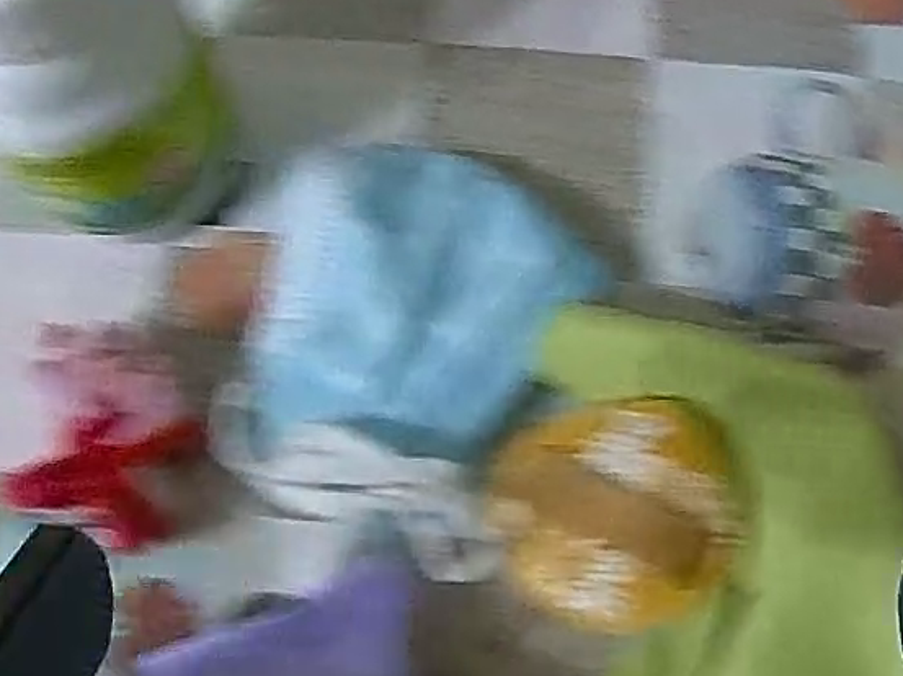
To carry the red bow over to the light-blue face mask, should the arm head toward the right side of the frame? yes
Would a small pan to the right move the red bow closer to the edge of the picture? yes
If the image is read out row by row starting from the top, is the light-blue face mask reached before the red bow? yes
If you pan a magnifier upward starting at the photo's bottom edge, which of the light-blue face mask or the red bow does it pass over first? the red bow
